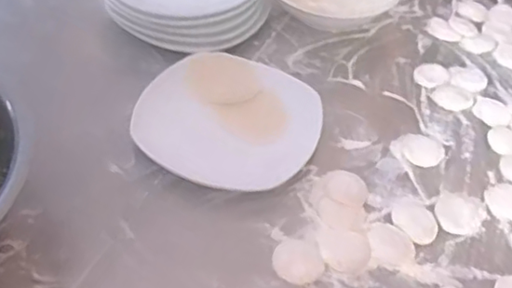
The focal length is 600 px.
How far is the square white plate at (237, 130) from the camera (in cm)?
61.2
